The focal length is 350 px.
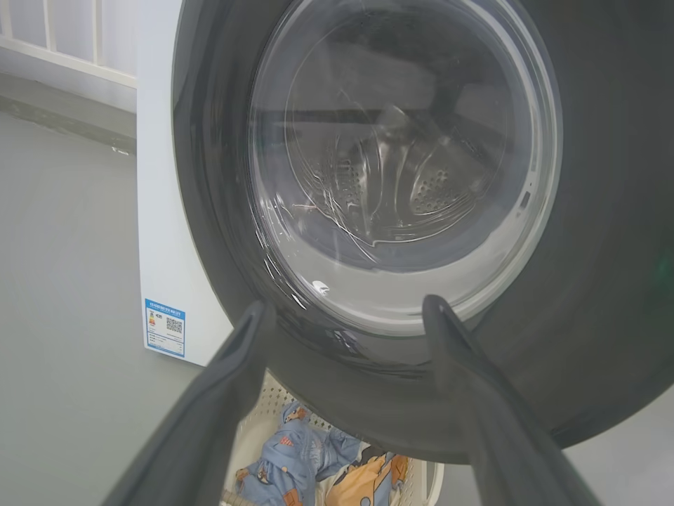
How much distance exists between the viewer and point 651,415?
2.589ft

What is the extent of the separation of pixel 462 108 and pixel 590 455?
28.84 inches

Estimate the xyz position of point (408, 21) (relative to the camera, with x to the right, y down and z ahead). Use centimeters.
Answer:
(6.9, -22.7, 32.6)

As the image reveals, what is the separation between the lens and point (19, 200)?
2.840 feet

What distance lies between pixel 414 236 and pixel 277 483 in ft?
1.159

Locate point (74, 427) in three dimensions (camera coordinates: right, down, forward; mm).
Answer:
(-362, 241, 486)

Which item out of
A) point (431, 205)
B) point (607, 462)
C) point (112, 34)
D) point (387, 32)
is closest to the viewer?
point (387, 32)

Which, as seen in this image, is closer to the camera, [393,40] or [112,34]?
[393,40]

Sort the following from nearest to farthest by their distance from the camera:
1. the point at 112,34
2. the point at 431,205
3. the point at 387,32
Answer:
the point at 387,32 < the point at 431,205 < the point at 112,34

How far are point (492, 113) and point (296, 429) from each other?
47.1cm

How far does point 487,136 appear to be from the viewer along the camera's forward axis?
36.6cm

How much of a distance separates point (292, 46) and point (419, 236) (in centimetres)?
25.8

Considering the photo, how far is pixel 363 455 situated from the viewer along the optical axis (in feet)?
1.524

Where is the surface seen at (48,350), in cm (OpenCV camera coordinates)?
(-46.6, 15.7, 57.1)

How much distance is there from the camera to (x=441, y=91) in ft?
1.180

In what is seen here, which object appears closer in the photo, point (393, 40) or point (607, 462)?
point (393, 40)

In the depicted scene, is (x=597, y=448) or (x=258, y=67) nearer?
(x=258, y=67)

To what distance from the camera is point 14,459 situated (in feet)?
1.427

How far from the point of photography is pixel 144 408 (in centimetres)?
53.3

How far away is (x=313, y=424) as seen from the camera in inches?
20.59

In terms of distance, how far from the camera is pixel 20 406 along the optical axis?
1.602 ft

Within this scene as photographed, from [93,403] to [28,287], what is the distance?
30.6 centimetres

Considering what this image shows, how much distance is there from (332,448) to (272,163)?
423 millimetres
